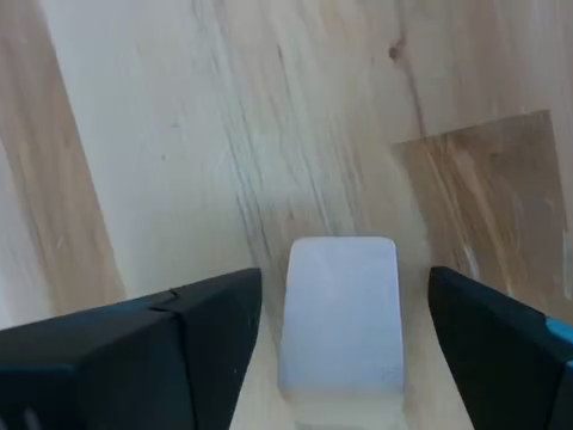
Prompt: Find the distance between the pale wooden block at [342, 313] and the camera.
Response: Approximately 3.7 inches

